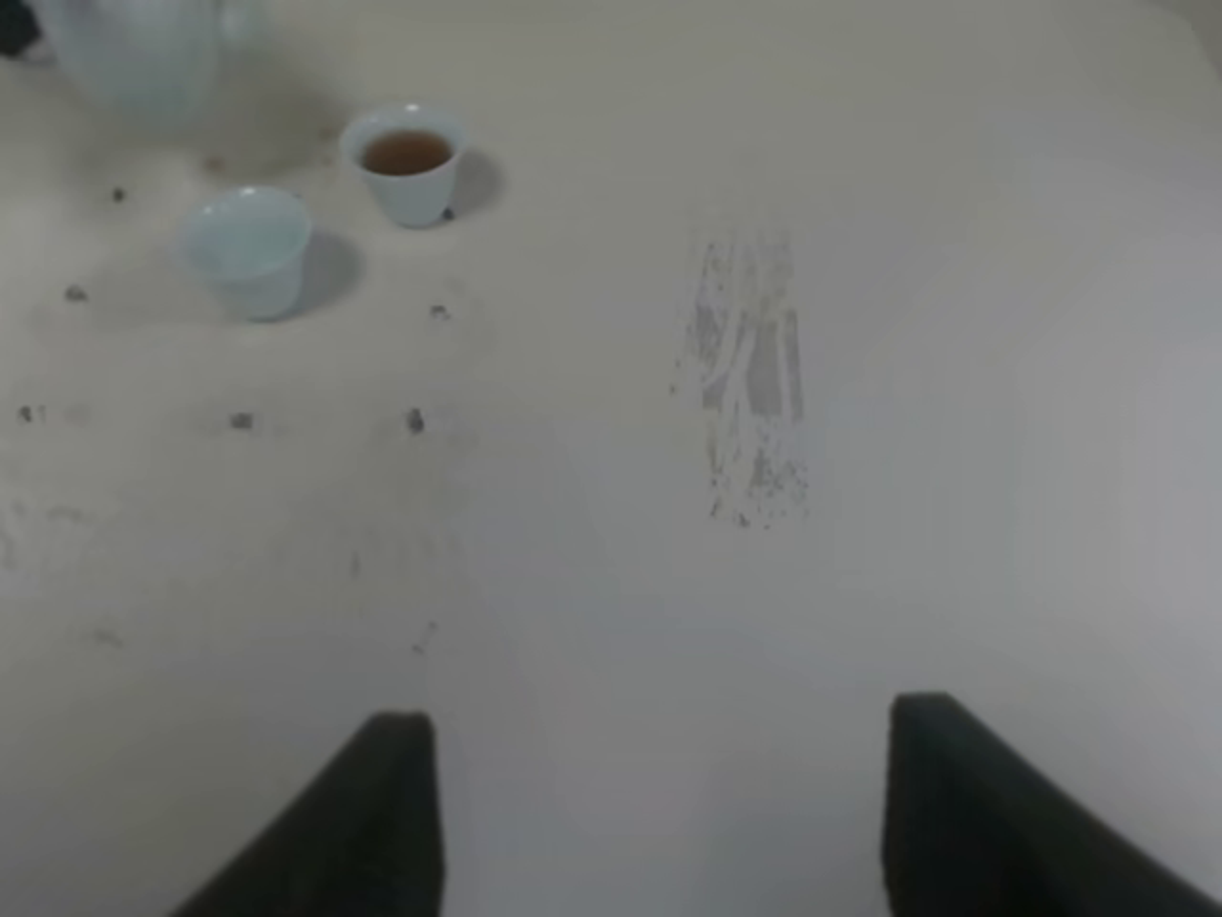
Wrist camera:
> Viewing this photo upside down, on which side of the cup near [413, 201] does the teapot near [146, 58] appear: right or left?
right
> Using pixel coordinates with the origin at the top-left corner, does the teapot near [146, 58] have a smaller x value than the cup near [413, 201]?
yes
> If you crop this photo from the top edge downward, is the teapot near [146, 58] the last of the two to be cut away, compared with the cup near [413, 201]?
no
